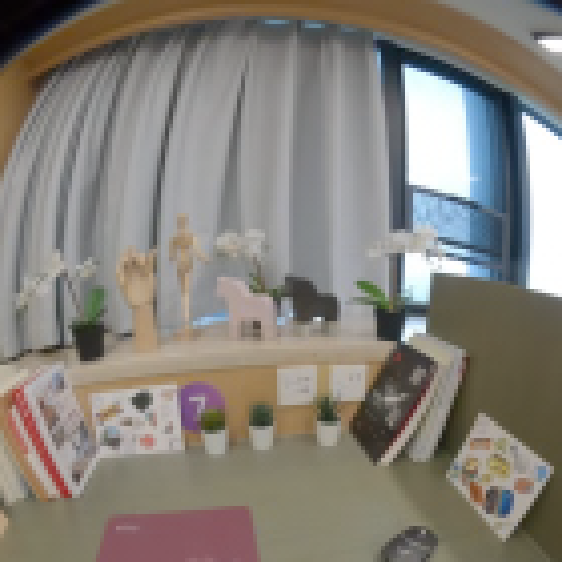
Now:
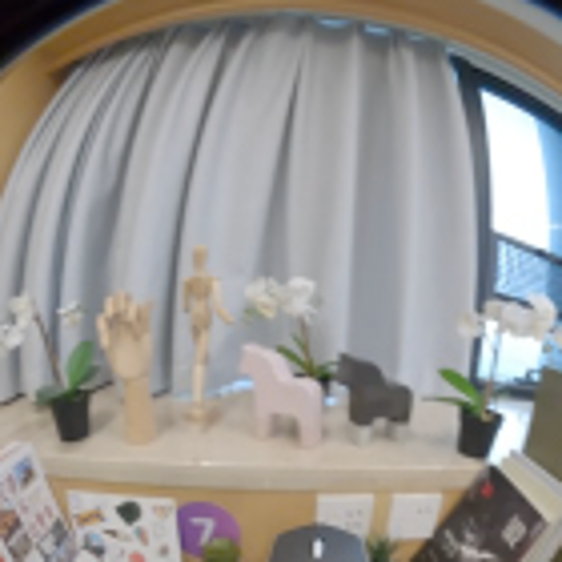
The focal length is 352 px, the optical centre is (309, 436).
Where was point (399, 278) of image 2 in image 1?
[328, 225]
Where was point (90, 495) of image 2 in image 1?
[110, 394]
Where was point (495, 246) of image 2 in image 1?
[411, 196]
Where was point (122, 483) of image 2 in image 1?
[136, 378]
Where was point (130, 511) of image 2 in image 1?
[143, 400]
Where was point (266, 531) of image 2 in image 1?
[243, 401]
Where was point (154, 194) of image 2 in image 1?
[137, 177]
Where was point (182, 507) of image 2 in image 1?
[182, 389]
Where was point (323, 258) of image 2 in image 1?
[268, 215]
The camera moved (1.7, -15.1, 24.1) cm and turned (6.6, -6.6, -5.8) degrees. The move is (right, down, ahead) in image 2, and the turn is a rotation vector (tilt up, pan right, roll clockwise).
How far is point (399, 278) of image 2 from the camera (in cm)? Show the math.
Same point in image 1: (328, 225)
Lens distortion: too large to triangulate
Depth ~ 77.2 cm
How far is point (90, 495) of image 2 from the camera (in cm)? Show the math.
Same point in image 1: (110, 394)
Lens distortion: too large to triangulate
Depth ~ 50.4 cm
